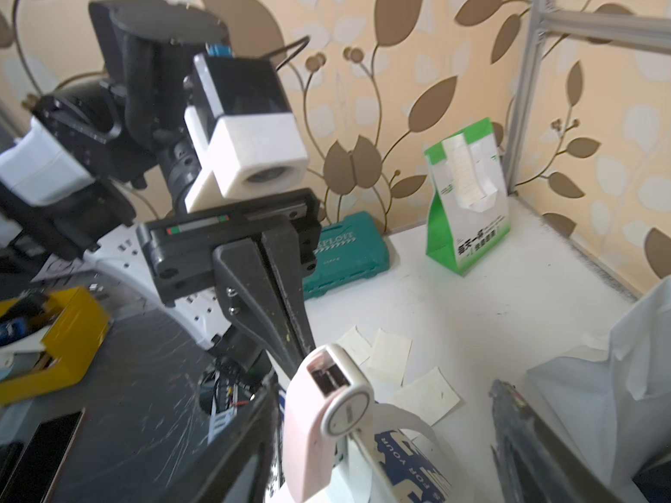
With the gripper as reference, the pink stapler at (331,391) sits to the left.
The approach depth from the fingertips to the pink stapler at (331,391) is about 1 inch.
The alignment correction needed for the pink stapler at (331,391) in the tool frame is 22 mm to the left and 25 mm down.
